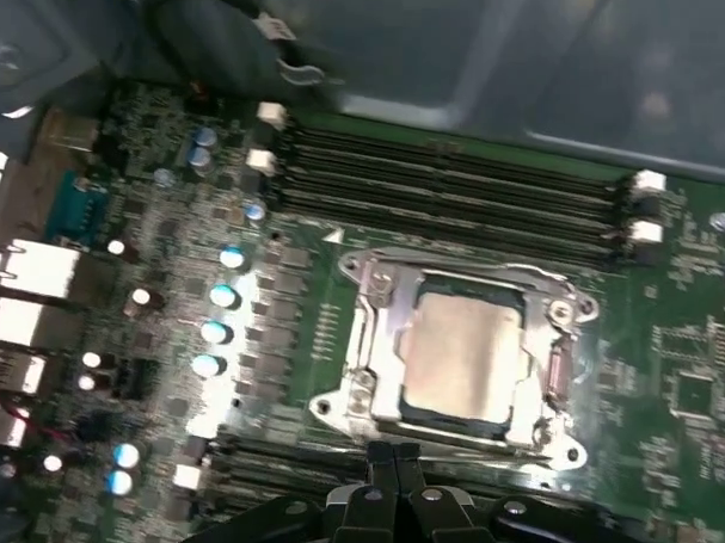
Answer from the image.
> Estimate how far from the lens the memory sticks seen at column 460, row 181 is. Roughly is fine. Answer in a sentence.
The camera is separated from the memory sticks seen at column 460, row 181 by 19 cm.
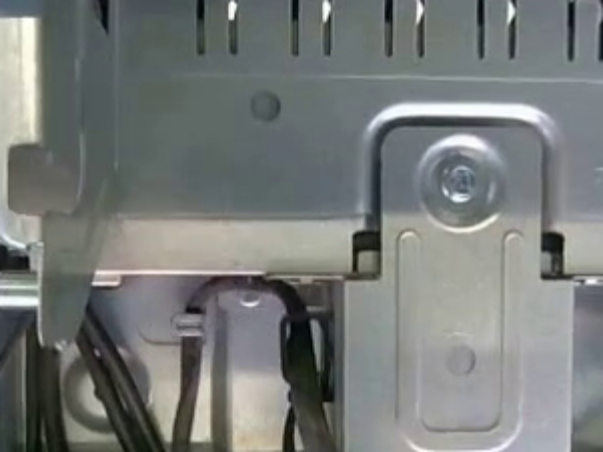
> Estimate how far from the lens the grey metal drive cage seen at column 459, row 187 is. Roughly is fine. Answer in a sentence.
The camera is separated from the grey metal drive cage seen at column 459, row 187 by 17 cm.
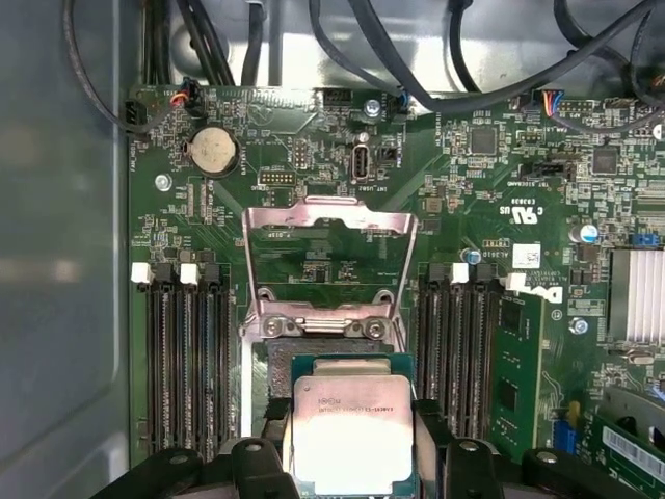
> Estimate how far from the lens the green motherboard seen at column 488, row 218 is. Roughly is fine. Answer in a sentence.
The camera is separated from the green motherboard seen at column 488, row 218 by 19 cm.
